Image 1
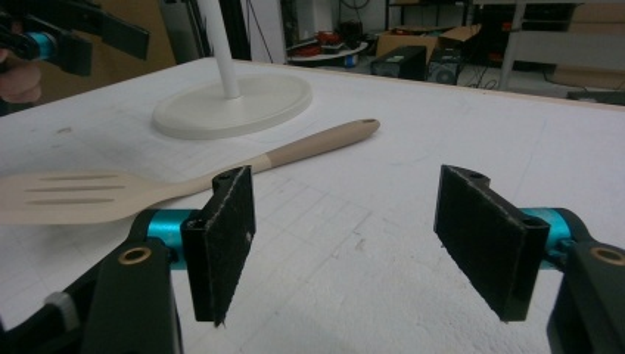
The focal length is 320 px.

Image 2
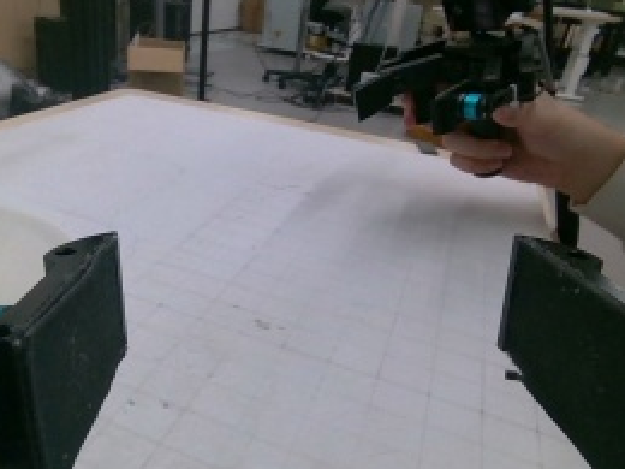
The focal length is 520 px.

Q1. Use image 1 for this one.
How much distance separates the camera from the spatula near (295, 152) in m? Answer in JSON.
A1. {"result_m": 0.284}

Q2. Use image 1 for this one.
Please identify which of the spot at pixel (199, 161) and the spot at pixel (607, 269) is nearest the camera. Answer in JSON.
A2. {"result": "spot at pixel (607, 269)"}

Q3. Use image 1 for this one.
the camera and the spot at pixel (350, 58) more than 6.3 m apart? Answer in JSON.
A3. {"result": false}

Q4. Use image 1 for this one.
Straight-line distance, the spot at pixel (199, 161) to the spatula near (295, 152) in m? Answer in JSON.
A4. {"result_m": 0.097}

